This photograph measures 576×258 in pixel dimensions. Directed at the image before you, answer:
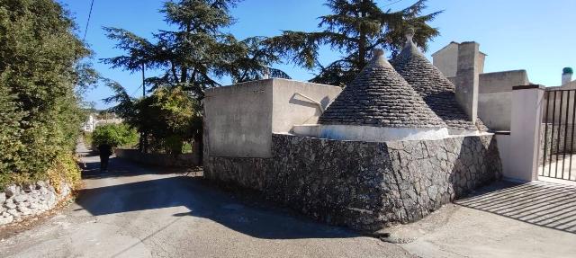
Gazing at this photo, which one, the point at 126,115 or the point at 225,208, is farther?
the point at 126,115

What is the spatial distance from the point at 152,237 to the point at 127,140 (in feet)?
91.3

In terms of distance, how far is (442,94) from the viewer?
11.2m

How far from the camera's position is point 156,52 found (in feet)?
66.1

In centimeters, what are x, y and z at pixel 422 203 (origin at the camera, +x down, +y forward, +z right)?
(176, 760, 318)

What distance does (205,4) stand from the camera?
20406 millimetres

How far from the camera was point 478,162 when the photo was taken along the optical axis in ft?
31.3

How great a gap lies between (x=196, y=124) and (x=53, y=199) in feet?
29.7

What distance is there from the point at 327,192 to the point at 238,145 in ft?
17.4

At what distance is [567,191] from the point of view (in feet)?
28.4

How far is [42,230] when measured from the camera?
25.0ft

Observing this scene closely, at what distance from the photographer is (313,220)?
26.2 ft

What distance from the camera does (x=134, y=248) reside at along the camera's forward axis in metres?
6.46

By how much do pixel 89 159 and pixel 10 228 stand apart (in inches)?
822

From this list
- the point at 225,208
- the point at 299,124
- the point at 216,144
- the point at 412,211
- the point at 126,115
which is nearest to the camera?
the point at 412,211

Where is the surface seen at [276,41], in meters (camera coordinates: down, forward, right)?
(-5.36, 19.75, -0.69)

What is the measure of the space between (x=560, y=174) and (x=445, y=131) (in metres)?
4.96

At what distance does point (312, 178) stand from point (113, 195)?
7.58m

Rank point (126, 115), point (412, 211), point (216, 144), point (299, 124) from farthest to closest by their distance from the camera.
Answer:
point (126, 115)
point (216, 144)
point (299, 124)
point (412, 211)

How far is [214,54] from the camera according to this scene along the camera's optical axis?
20422 millimetres

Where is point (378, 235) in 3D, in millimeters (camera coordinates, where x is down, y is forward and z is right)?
(2261, 6793, 1909)

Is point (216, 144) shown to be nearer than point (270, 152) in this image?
No
